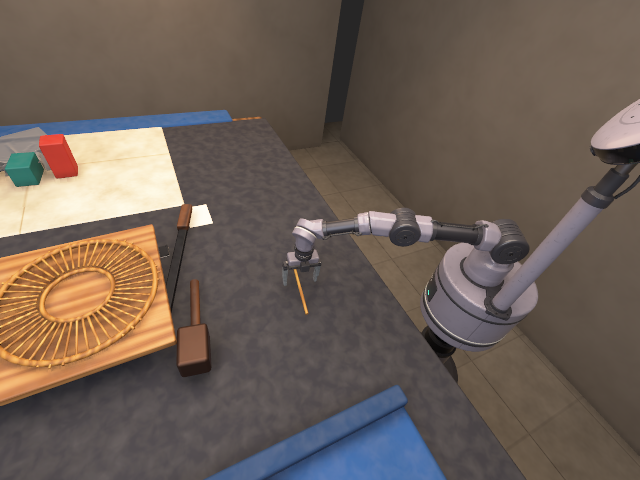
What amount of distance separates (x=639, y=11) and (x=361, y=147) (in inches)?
91.35

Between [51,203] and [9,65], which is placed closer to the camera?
[51,203]

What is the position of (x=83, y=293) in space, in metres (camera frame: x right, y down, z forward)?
(-0.743, 0.168, 1.027)

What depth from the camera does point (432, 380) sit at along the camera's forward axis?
109.9 cm

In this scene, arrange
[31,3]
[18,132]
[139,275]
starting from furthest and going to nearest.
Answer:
[31,3] > [18,132] > [139,275]

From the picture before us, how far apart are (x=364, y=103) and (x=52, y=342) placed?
314.8 centimetres

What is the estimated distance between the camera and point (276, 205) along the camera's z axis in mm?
1634

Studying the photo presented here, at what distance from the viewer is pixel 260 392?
100.3cm

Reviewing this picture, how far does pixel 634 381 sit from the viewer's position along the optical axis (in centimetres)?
173.0

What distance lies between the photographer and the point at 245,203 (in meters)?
1.61

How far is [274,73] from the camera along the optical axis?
9.625 feet

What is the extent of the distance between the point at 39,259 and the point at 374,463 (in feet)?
3.99

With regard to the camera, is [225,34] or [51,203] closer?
[51,203]

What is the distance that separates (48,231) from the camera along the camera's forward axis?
1339 mm

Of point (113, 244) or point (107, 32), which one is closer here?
point (113, 244)

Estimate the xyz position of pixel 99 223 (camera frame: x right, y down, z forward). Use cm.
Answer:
(-94.6, -7.1, 140.4)

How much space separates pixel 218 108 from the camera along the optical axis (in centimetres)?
293.1

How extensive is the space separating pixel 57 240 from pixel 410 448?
148.5 centimetres

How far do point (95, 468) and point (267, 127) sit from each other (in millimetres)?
1915

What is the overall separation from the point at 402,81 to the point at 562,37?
1251mm

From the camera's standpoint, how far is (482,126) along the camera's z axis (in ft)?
7.17

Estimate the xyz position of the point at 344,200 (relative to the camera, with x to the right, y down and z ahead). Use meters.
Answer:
(0.230, -0.371, 3.069)

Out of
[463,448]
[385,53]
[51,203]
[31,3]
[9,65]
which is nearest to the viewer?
[463,448]
